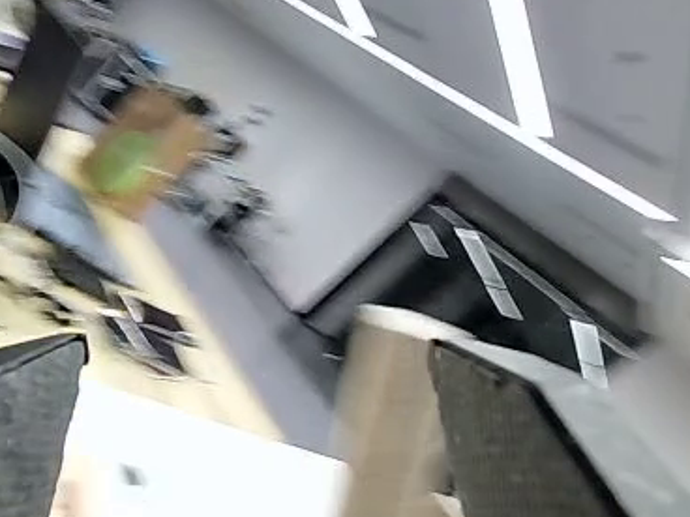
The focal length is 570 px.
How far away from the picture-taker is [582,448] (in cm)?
6.4

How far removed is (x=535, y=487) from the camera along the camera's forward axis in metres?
0.069

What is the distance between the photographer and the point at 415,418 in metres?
0.133

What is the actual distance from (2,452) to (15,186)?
0.803m

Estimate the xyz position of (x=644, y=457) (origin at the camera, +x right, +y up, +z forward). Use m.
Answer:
(0.032, -0.022, 0.065)

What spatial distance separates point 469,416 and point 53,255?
0.788 meters

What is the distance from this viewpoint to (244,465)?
0.720 metres

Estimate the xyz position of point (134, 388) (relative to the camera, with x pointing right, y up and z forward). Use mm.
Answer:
(-258, -158, 654)

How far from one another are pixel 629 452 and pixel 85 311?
74.7 centimetres

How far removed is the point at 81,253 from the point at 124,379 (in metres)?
0.286

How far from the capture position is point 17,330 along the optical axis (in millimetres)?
543

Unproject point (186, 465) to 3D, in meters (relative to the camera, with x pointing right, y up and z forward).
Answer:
(-0.174, -0.229, 0.589)

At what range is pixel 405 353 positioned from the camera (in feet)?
0.421

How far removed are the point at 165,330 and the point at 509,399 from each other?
87.4 centimetres

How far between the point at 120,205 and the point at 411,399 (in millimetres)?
1264

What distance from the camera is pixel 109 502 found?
0.434 meters

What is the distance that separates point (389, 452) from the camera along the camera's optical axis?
5.45 inches

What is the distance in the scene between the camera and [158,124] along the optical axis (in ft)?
4.192
